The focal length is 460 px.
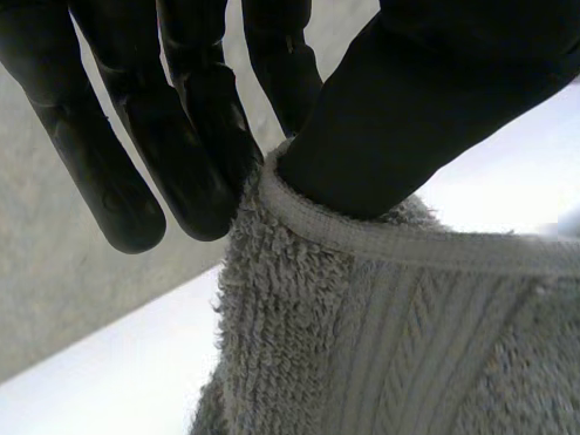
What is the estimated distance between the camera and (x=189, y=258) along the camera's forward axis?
666mm

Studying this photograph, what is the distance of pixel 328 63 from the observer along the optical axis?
713 mm

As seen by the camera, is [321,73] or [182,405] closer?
[182,405]

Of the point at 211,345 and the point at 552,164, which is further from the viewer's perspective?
the point at 552,164

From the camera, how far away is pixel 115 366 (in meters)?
0.513

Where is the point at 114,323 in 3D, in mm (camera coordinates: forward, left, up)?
(629, 249, -150)

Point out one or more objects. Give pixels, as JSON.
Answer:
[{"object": "grey towel", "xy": [409, 371]}]

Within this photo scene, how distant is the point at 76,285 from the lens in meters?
0.604

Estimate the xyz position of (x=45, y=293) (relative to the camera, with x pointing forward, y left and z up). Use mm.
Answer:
(588, 328, -102)

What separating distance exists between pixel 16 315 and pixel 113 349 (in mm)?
147

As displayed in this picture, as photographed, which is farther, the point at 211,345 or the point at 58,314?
the point at 58,314

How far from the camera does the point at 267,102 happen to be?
0.679 m

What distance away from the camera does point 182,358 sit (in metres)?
0.474

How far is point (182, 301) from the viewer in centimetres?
61.0

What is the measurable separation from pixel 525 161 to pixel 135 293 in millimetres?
558

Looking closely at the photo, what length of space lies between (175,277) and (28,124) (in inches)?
10.89

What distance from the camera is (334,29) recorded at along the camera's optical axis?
707 mm

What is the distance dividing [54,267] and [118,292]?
0.092 metres
